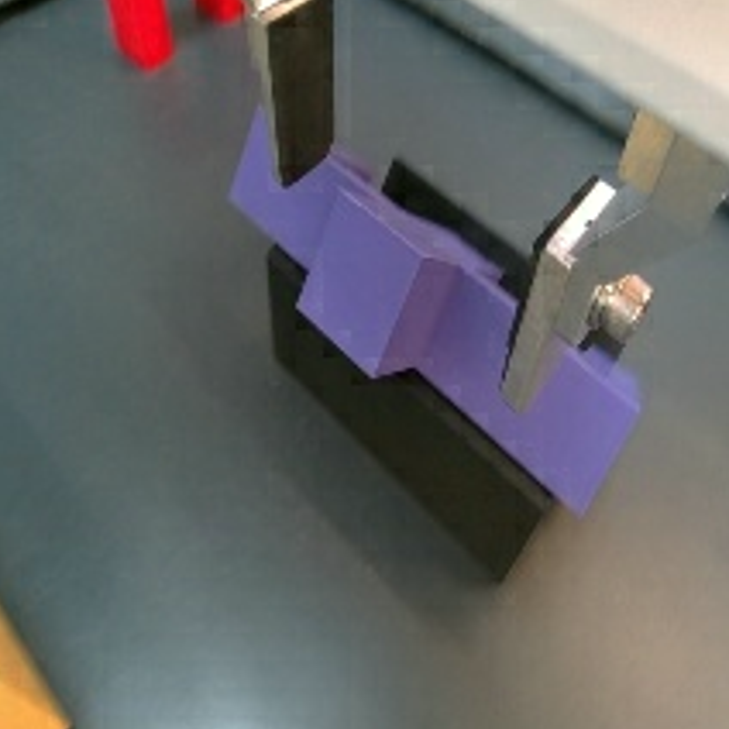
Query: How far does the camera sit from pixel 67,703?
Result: 0.175 metres
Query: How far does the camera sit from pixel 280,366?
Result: 0.242 metres
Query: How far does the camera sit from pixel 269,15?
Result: 0.137 metres
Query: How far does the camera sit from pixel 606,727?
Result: 0.184 metres
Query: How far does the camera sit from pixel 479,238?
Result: 0.238 metres
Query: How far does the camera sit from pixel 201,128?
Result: 0.313 metres
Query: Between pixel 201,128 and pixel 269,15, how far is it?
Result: 0.193 metres
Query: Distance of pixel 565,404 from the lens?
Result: 0.163 metres
